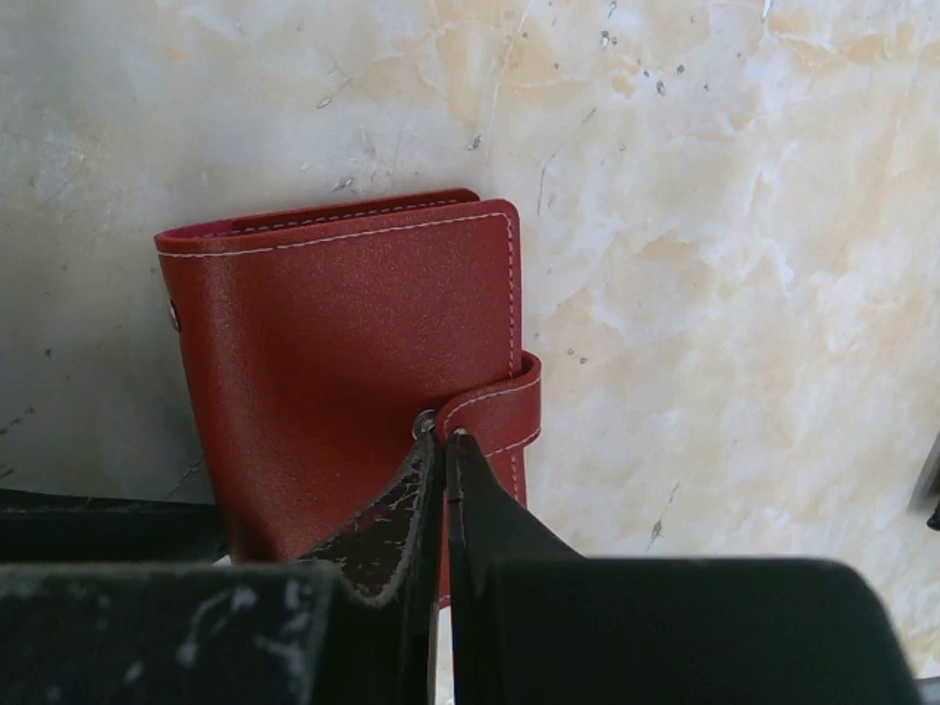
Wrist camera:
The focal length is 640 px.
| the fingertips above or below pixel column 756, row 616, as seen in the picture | Above. |
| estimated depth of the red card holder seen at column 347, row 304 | 5.4 inches. |
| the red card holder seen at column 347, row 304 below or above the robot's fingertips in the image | Above. |
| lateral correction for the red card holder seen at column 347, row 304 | Left. |
